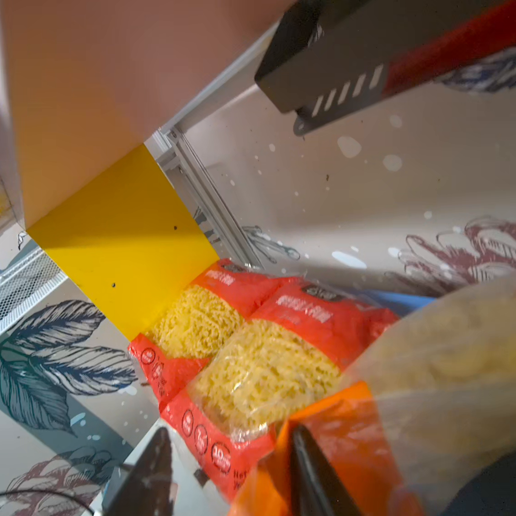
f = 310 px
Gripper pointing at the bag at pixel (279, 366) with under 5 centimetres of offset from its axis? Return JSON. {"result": false}
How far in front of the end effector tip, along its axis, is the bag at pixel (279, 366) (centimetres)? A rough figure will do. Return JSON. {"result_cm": 14}
